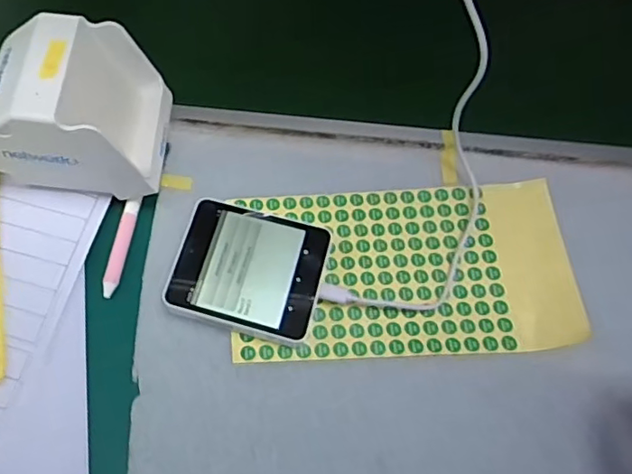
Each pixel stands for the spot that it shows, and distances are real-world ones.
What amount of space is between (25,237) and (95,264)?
5.4 centimetres

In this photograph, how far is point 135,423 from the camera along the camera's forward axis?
1.109 ft

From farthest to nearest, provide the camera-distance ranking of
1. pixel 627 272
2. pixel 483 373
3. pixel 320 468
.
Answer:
pixel 627 272 > pixel 483 373 > pixel 320 468

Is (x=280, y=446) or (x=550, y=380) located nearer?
(x=280, y=446)

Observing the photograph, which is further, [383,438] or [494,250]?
[494,250]

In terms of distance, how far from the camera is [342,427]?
0.356m

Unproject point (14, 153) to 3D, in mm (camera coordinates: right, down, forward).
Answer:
(-196, -54, 341)

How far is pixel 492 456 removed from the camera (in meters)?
0.364

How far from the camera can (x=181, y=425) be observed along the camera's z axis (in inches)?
13.47

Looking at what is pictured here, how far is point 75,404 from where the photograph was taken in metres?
0.336

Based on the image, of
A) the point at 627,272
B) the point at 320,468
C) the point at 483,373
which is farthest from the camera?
the point at 627,272

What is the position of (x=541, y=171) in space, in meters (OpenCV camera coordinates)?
(0.155, -0.045, 0.450)

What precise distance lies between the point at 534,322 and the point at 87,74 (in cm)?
32.8

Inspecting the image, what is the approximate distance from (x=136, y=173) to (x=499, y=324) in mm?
258

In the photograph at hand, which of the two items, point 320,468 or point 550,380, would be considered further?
point 550,380

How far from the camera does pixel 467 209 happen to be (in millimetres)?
428

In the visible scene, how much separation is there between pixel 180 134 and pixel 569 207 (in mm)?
283

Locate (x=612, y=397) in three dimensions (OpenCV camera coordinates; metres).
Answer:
(0.176, 0.101, 0.385)

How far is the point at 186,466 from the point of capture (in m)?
0.333

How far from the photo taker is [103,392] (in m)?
0.342

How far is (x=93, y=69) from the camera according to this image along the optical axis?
0.353 metres

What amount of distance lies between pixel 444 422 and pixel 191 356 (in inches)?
6.43

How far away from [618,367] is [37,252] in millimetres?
386
